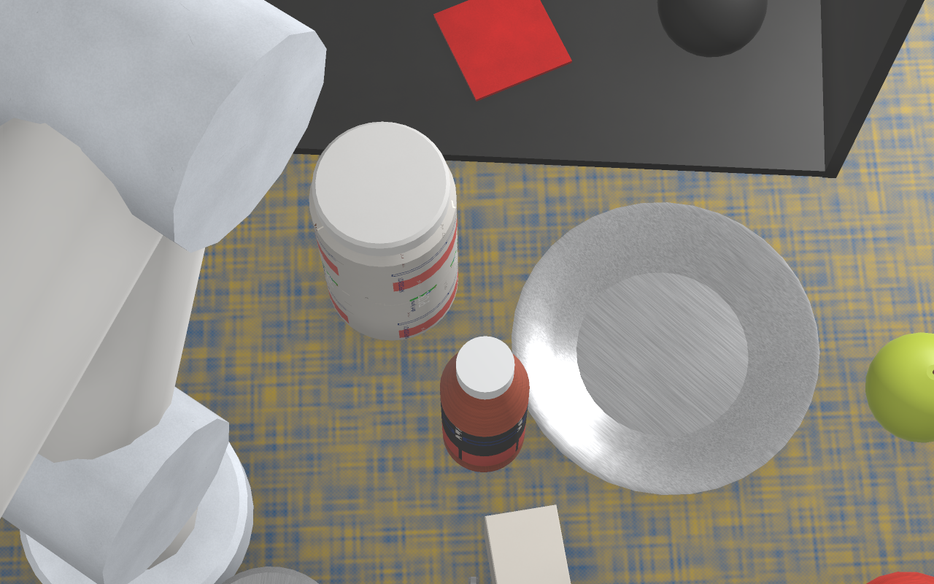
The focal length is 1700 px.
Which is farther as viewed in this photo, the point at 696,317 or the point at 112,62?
the point at 696,317

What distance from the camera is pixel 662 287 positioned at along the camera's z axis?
1.016 meters

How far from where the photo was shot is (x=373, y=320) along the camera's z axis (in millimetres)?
972

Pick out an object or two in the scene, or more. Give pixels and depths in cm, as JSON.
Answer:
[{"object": "bottle", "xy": [484, 405], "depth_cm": 88.0}, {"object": "tile", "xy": [501, 43], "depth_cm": 106.4}]

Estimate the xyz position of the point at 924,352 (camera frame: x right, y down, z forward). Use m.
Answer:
(0.255, 0.034, 0.947)

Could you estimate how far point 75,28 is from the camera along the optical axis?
609 mm

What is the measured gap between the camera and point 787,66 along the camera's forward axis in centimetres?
106.1

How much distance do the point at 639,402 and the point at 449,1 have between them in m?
0.286

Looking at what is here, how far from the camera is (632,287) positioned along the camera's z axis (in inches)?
40.00

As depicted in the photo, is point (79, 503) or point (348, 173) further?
point (348, 173)

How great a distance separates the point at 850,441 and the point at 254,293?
36.3 centimetres

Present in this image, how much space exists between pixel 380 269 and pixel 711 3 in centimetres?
27.3

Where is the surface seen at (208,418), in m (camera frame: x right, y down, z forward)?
(-0.122, 0.059, 0.797)

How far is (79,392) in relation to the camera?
73.4 centimetres

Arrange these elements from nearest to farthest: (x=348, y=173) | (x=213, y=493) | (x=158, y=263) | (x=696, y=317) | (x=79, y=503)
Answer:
(x=158, y=263) → (x=79, y=503) → (x=348, y=173) → (x=213, y=493) → (x=696, y=317)

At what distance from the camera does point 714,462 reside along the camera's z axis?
96.8 centimetres

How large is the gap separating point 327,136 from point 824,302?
0.318 meters

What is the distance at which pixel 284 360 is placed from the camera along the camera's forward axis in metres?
1.005
